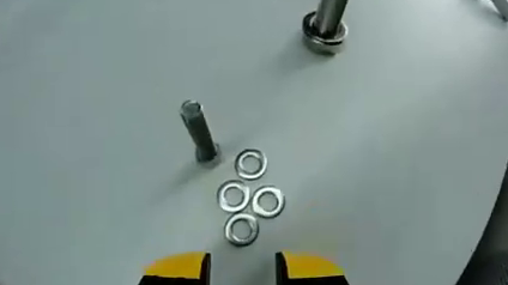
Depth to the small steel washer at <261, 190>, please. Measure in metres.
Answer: 0.145m.
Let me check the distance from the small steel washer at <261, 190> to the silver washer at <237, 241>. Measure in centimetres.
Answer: 3.2cm.
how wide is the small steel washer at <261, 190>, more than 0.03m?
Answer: Nope.
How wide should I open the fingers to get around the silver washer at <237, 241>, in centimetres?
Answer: 1.9cm.
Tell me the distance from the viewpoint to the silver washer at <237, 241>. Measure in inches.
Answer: 5.3in.
